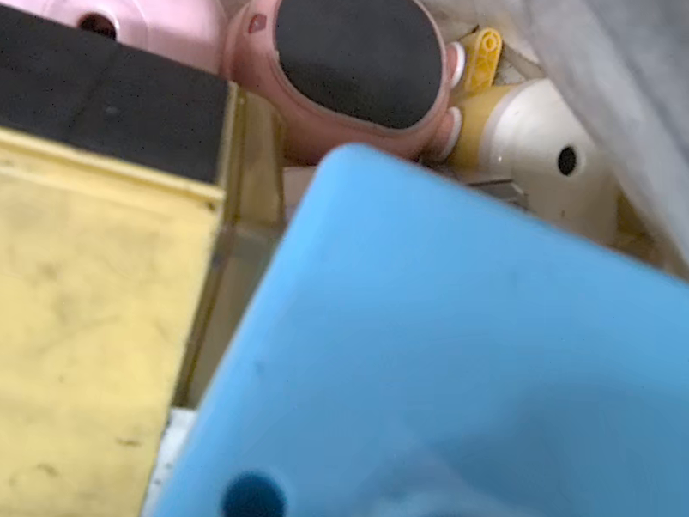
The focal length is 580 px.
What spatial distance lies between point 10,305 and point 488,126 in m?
0.153

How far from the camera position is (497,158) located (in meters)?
0.190

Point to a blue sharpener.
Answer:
(446, 375)

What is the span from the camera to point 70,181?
71 mm

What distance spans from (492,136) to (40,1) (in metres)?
0.132

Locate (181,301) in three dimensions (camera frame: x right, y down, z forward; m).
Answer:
(-0.021, 0.005, 0.077)

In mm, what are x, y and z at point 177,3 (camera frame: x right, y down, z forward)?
(-40, -58, 143)

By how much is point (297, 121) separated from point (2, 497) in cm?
11.8

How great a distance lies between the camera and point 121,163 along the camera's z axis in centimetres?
7.4

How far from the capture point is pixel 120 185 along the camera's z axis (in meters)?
0.072

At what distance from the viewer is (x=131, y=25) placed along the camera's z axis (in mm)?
141

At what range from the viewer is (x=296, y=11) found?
177 mm

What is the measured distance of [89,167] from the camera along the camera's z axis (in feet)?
0.236

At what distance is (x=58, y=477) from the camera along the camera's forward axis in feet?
0.292

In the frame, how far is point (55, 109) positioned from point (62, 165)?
0.012 m
